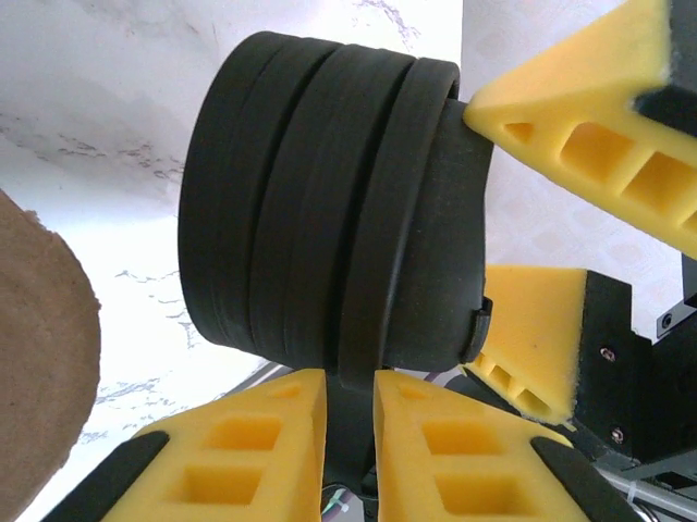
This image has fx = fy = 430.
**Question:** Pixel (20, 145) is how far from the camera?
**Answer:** 13.3 cm

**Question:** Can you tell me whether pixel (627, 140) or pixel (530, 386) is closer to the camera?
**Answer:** Pixel (627, 140)

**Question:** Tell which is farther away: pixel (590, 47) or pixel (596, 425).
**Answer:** Pixel (596, 425)

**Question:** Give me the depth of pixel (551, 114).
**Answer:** 7.7 cm

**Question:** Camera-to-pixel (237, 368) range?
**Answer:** 22.9 cm

